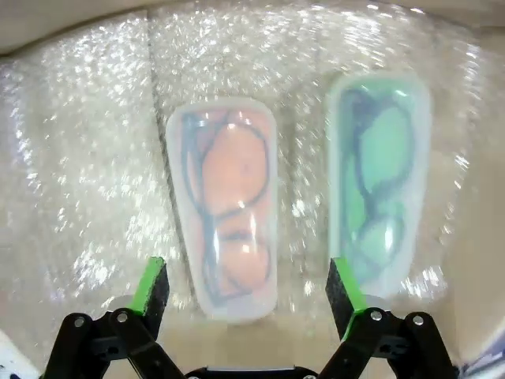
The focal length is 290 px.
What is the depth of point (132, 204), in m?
0.189
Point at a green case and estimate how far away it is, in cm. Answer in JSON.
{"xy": [379, 190], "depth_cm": 16.0}
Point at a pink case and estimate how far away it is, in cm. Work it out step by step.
Pixel: (230, 229)
Endpoints: (179, 212), (276, 207)
Span in pixels = √((276 - 179)² + (212 - 207)²) = 97 px
Physical span ≈ 6.6 cm
Depth = focal length × physical span / span in pixels = 290 × 6.6 / 97 = 19.7 cm
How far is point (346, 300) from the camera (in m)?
0.106
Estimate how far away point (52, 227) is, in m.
0.189
